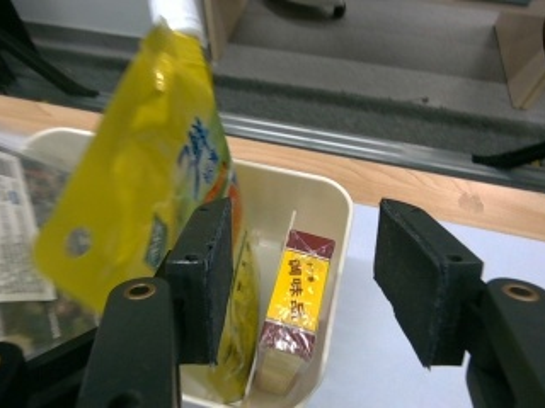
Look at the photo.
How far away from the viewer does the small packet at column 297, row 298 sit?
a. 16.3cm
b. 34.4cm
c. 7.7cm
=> a
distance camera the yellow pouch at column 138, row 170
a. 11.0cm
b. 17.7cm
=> a
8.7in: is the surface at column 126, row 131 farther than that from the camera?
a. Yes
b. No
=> b
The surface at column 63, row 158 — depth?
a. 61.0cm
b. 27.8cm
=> b
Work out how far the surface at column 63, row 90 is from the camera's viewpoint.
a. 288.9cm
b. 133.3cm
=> b
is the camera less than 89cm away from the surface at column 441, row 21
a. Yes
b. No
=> b
